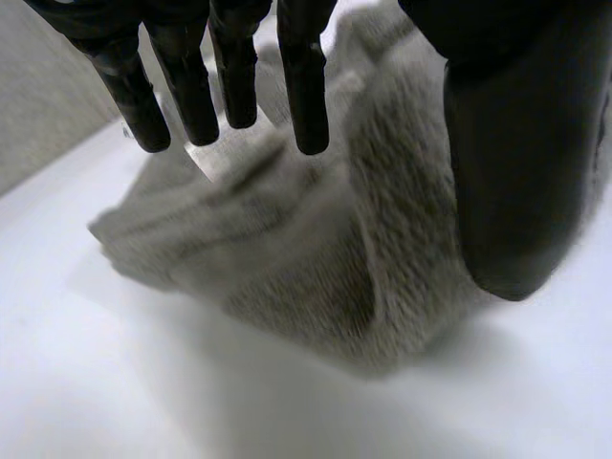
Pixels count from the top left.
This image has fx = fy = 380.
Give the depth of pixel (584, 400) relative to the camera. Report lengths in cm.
16.3 centimetres
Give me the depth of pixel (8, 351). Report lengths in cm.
23.7 centimetres
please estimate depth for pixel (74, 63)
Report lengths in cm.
54.4 centimetres
